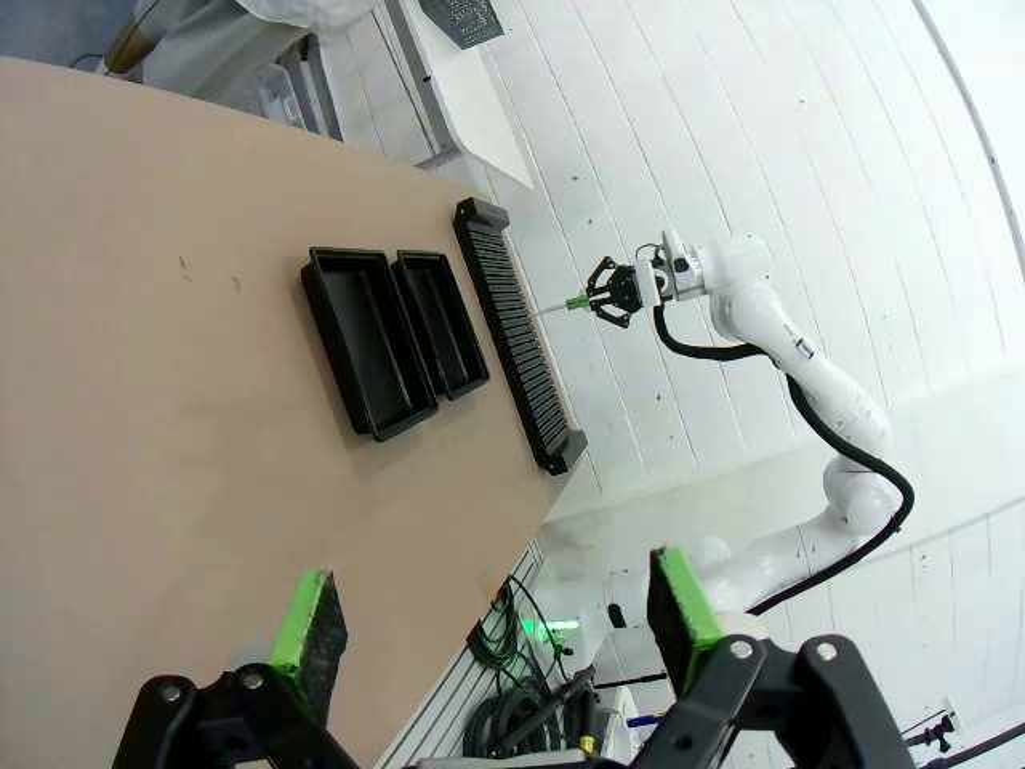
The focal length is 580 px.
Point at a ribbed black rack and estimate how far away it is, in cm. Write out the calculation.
Position in the image: (556, 444)
Endpoints: (472, 199), (567, 469)
Apparent span = sqrt((567 - 472)^2 + (469 - 199)^2) = 286 px
True span ≈ 47.1 cm
Distance from the camera = focal length * true span / apparent span = 580 * 47.1 / 286 = 95.5 cm
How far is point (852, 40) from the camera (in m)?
1.598
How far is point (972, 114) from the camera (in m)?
1.491
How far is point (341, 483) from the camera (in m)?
0.486
